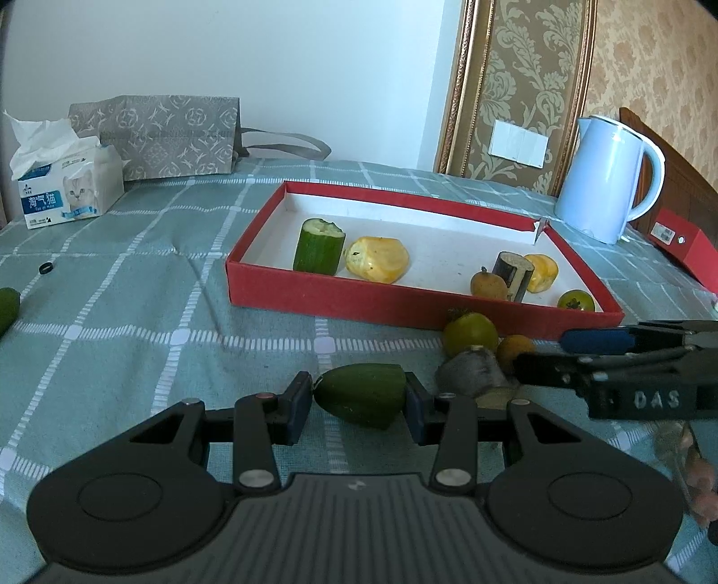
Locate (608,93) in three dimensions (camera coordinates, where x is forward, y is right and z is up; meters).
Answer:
(0.670, 0.783, 0.641)

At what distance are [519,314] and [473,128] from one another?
624 mm

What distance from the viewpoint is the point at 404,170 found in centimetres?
61.0

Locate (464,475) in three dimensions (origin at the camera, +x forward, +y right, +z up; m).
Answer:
(0.061, 0.023, -0.037)

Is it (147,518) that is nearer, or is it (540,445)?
(147,518)

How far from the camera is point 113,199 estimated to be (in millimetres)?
341

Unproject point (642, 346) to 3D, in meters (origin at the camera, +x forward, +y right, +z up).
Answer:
(0.167, 0.197, -0.032)

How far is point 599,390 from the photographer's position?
0.394 ft

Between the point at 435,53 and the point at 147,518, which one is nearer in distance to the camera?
the point at 147,518

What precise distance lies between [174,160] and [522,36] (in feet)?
2.59

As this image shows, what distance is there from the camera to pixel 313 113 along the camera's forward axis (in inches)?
26.83

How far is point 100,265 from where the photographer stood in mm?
233

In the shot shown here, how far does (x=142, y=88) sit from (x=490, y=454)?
899 mm

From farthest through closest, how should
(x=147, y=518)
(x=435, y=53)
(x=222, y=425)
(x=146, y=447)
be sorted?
(x=435, y=53) > (x=222, y=425) > (x=146, y=447) > (x=147, y=518)

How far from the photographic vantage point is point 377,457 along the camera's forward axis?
145 mm

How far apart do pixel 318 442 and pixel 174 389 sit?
81 mm

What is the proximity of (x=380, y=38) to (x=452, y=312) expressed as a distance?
28.16 inches

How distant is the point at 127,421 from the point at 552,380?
22.2cm

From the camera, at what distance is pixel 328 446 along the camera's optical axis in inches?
5.77

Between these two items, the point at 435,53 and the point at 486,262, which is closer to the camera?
the point at 486,262

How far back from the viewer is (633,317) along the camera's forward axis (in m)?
0.29

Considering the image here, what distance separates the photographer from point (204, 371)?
16.9 cm

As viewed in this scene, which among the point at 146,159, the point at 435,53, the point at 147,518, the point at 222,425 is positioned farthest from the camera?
the point at 435,53
